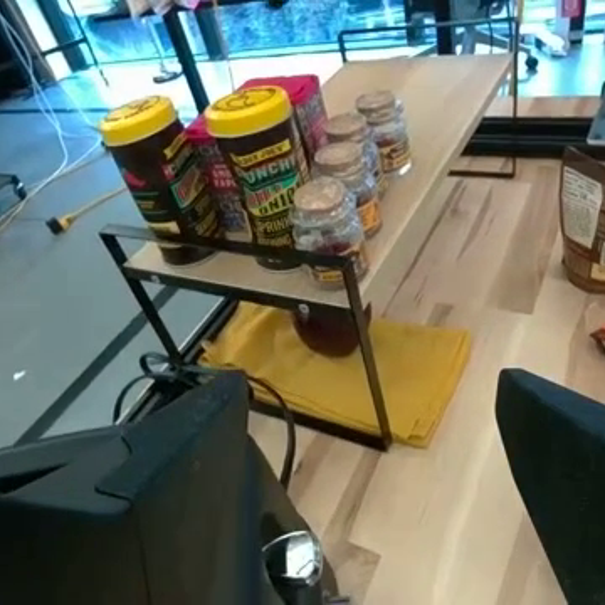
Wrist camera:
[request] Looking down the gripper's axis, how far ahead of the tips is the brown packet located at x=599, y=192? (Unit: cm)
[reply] 33.9 cm
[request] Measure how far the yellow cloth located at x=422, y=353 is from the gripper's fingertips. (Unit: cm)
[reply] 36.9 cm
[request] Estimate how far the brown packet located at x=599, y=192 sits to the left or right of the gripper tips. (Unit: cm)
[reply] Right by 21.5 cm
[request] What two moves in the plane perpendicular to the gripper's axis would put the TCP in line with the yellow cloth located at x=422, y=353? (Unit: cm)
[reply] Right by 8.2 cm and down by 14.1 cm
